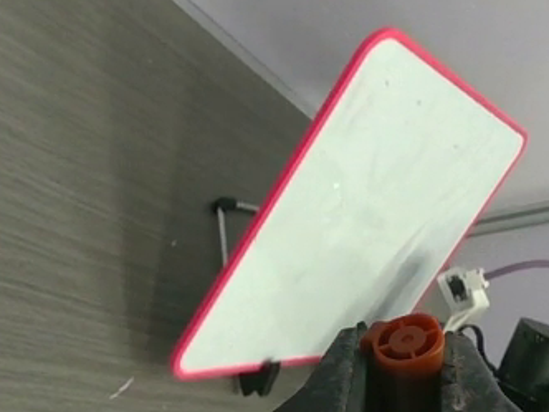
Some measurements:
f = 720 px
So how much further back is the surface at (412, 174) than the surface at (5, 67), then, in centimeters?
~8.8 cm.

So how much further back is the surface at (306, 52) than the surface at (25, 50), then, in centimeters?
~23.9 cm.

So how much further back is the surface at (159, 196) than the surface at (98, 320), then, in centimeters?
~7.7 cm.

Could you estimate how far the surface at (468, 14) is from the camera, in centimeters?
~67.3 cm.

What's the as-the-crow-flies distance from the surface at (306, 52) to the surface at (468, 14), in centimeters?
~16.6 cm.

